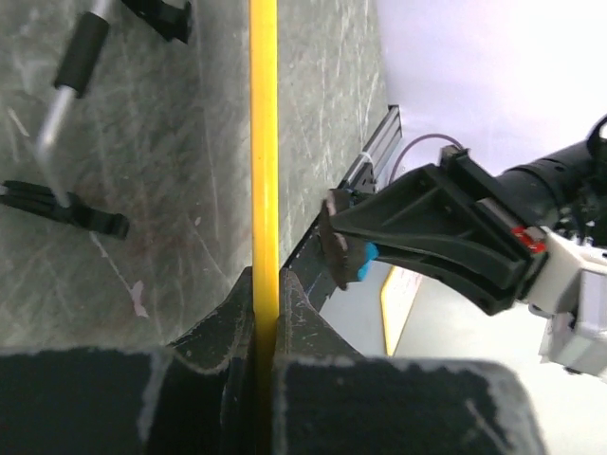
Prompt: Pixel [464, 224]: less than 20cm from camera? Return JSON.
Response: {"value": false}

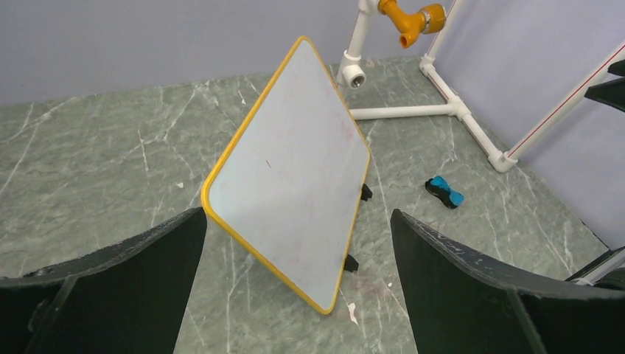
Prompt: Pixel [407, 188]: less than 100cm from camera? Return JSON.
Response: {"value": true}

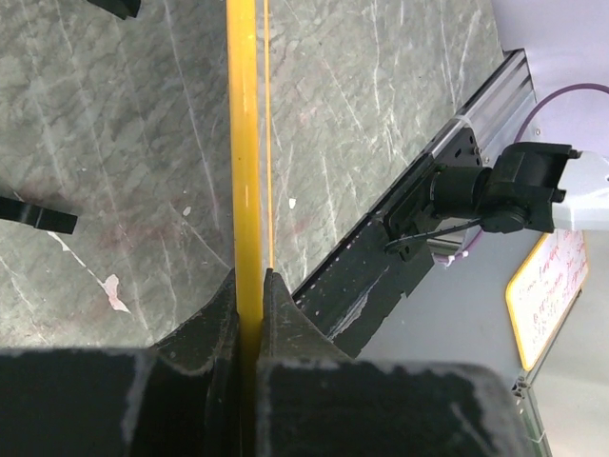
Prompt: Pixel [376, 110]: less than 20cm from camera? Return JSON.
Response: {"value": false}

